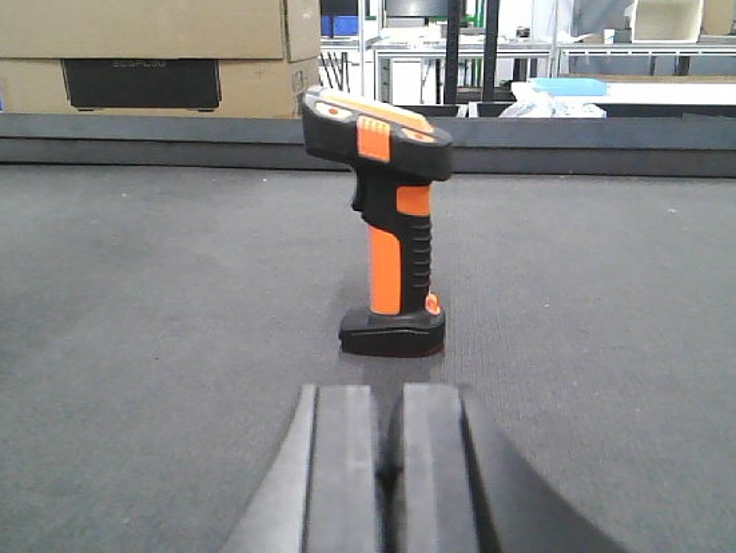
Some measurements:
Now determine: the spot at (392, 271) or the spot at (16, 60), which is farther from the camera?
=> spot at (16, 60)
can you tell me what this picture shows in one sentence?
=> an orange and black handheld scanner stands upright on a dark grey surface in front of a gripper, with cardboard boxes and workbenches in the background.
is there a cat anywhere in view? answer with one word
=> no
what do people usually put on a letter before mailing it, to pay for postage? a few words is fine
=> a postage stamp
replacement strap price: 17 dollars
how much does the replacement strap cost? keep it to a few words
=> 17 dollars
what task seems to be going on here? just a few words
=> gripper reaching for a handheld device
